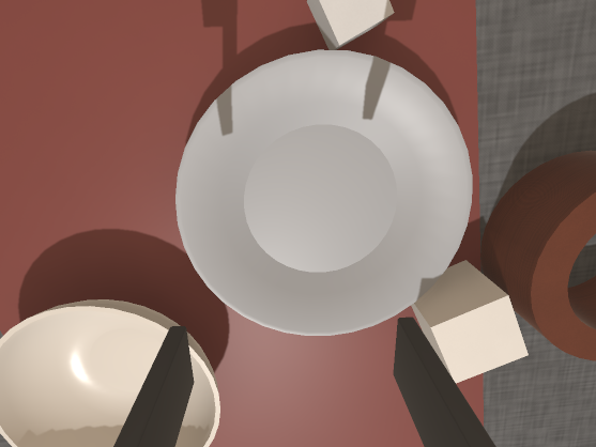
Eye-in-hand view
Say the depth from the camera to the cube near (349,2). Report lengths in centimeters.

Close to 15.8 centimeters.

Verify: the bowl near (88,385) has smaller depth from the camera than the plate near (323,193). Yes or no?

no

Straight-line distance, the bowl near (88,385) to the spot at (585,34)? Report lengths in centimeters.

approx 38.4 centimeters

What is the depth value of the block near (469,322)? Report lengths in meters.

The depth is 0.199 meters.

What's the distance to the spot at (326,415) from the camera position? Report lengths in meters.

That's 0.275 meters.

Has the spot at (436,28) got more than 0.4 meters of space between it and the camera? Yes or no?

no

